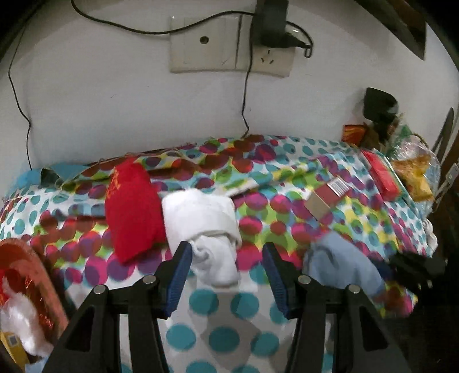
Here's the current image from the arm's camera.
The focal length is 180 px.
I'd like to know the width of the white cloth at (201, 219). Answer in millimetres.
about 56 millimetres
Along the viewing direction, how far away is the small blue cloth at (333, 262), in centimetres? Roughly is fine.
about 12 centimetres
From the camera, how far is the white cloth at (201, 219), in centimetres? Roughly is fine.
about 13 centimetres
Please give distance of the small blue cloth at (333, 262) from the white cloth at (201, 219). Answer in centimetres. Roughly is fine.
about 11 centimetres
